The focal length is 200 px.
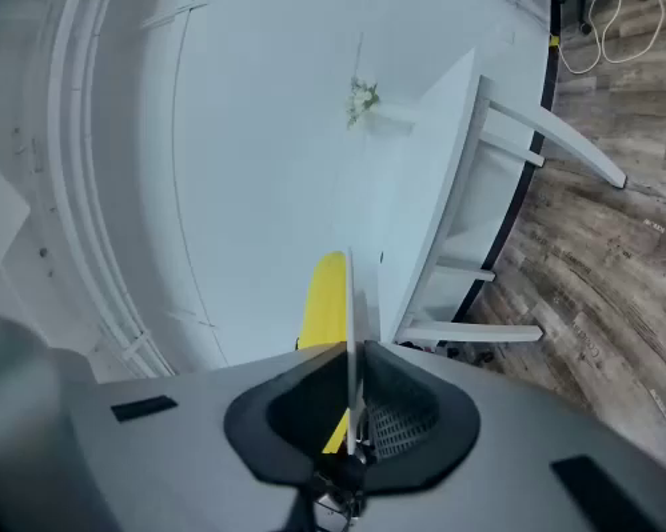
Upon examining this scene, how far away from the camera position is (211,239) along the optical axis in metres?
1.394

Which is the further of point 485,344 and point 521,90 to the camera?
point 485,344

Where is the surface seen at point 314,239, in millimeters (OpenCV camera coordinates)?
(-118, -165, 1250)

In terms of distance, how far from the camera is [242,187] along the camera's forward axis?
114.7cm

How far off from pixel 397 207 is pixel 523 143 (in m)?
0.874

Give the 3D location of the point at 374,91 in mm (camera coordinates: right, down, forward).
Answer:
(156, -722, 645)

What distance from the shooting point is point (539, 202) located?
2.454 feet

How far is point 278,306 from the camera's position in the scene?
63.62 inches

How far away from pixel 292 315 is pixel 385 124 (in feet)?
4.870

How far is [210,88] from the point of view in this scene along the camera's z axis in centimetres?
84.8

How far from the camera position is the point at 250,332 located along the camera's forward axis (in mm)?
1886

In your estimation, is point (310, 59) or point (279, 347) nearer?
point (310, 59)

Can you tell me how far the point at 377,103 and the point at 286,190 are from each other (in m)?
0.672

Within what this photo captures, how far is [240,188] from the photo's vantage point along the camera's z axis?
45.43 inches

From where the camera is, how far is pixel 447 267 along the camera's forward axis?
1152 millimetres

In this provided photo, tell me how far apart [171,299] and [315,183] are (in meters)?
2.004

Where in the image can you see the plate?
(350, 319)

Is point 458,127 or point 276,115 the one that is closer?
point 458,127
